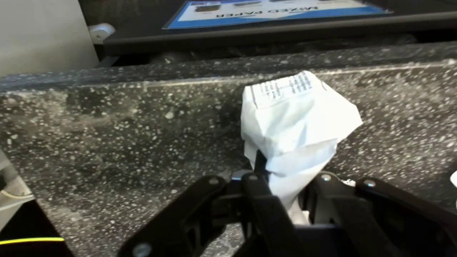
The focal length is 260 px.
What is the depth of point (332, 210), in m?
0.11
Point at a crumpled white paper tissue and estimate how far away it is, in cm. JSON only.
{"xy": [299, 121], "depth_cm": 12.2}
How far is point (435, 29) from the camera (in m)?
0.32
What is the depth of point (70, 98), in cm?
15.8
